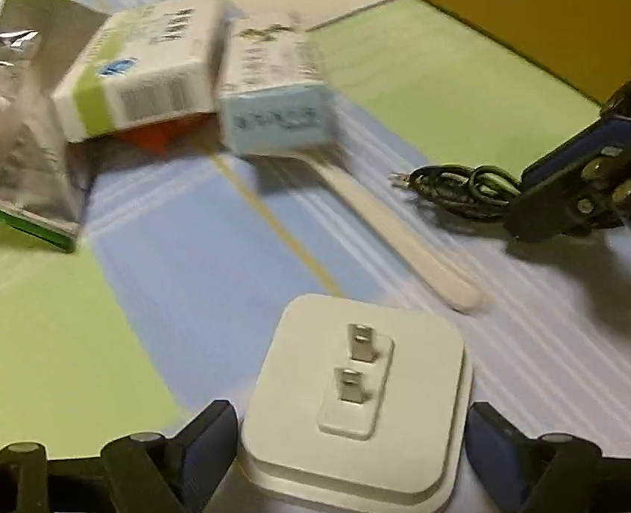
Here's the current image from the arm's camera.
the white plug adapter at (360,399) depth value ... 13.4 cm.
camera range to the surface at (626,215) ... 12.6 cm.
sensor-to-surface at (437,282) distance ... 20.3 cm.
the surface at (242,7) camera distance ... 34.1 cm.
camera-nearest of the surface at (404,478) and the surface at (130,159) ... The surface at (404,478).
